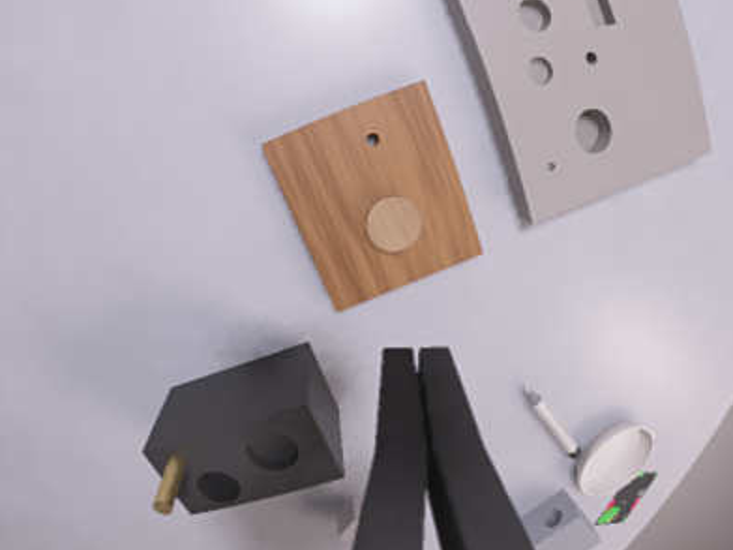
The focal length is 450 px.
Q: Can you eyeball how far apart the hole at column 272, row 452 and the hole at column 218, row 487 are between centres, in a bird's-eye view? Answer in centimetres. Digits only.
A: 4.9
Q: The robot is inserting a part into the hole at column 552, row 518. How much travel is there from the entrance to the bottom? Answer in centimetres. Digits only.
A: 1.0
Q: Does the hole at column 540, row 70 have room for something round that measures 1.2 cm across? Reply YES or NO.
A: YES
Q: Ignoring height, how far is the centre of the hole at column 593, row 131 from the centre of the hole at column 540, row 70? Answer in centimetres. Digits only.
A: 5.4
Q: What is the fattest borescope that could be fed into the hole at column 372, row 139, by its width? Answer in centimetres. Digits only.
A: 0.8
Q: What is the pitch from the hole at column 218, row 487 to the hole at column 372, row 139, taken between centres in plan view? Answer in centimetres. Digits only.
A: 22.7
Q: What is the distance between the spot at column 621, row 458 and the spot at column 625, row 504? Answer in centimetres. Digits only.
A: 9.7
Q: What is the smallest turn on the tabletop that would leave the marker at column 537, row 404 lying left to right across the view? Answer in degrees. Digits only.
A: 50
